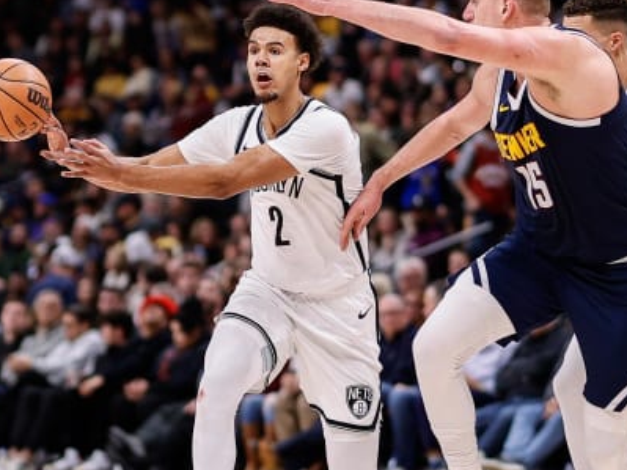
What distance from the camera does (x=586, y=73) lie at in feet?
17.9

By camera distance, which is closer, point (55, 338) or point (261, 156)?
point (261, 156)

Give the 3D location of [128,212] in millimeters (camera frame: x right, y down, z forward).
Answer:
(-2018, -240, 16830)

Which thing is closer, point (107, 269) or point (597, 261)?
point (597, 261)

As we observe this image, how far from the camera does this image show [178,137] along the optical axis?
1773 centimetres

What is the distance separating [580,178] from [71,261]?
36.7ft

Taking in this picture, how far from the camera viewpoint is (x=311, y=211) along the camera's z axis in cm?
651

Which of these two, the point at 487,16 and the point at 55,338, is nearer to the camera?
the point at 487,16

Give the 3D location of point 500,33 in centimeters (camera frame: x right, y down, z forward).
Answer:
(57, -62, 473)

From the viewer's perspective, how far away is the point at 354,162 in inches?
259

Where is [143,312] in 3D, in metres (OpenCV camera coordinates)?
(-1.46, 0.66, 13.32)

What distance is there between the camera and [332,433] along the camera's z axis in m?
6.33

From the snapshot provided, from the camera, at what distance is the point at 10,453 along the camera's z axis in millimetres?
13923

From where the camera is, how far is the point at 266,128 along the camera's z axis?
6611 millimetres

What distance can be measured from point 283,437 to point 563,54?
7.35 meters

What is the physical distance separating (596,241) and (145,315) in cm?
788

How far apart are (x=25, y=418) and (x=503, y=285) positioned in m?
8.56

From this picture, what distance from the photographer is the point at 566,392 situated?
6381mm

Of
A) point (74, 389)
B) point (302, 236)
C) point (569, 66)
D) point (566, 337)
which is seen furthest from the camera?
point (74, 389)

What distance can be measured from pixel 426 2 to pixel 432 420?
11.6m

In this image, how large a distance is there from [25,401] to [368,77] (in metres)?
5.70

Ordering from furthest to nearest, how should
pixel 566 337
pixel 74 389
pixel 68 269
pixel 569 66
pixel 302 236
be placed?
pixel 68 269
pixel 74 389
pixel 566 337
pixel 302 236
pixel 569 66

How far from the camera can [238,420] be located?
1259 cm
